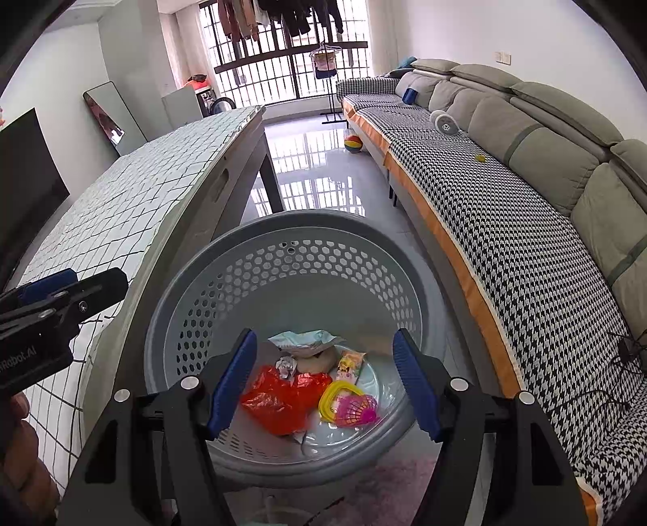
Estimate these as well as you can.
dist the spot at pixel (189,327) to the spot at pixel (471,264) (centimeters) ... 63.7
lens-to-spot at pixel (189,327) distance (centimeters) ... 24.1
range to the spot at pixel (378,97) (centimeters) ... 191.2
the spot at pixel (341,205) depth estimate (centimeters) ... 151.6
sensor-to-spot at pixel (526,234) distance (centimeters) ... 55.9
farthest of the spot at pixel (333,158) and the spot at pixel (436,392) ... spot at pixel (333,158)
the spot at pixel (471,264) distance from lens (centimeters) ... 57.4
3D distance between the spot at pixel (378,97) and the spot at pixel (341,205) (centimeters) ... 140.7
